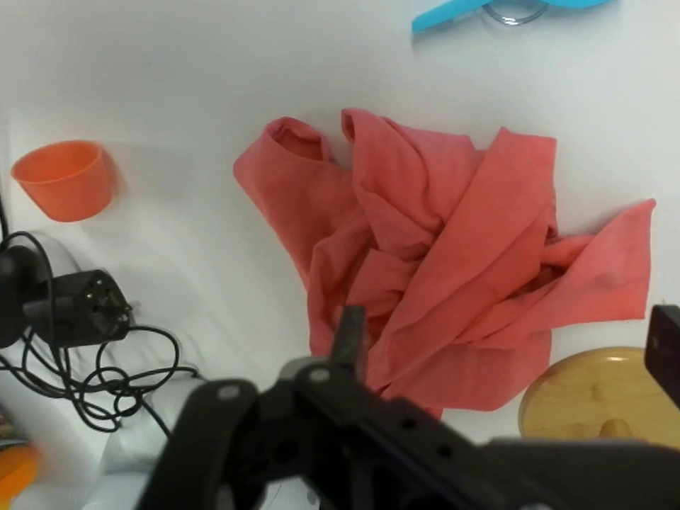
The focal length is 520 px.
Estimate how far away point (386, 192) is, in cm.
32.1
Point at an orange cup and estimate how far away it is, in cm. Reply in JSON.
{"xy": [66, 180], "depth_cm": 36.4}
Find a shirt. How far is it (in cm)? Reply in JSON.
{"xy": [474, 227], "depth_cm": 32.7}
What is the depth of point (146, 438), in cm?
47.5
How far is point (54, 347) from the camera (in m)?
0.42
